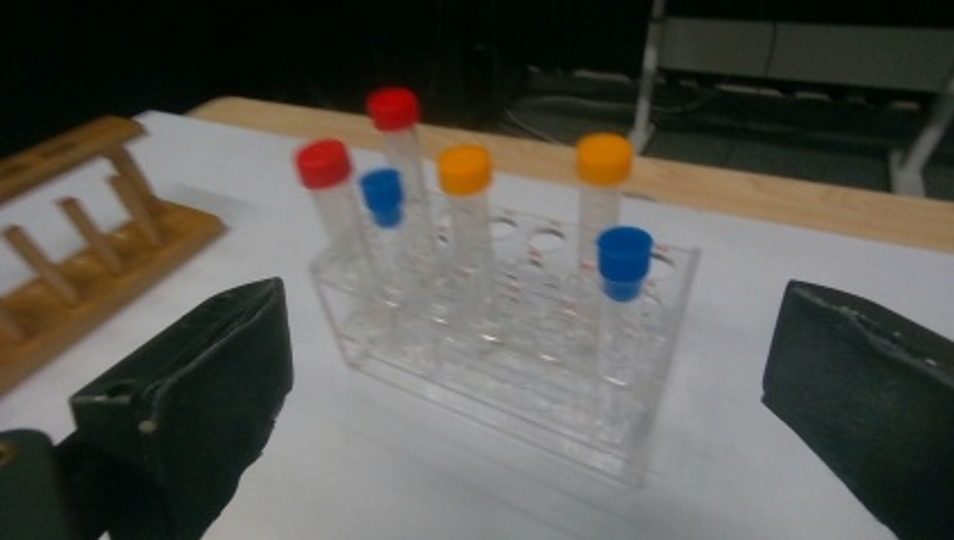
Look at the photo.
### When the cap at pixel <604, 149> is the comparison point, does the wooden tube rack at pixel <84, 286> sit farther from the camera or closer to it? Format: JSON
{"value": "farther"}

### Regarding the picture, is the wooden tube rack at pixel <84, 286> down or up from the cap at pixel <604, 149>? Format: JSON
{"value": "down"}

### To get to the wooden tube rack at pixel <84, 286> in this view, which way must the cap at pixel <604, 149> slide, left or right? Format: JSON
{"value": "left"}

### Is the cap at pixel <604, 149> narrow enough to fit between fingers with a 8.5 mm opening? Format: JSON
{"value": false}

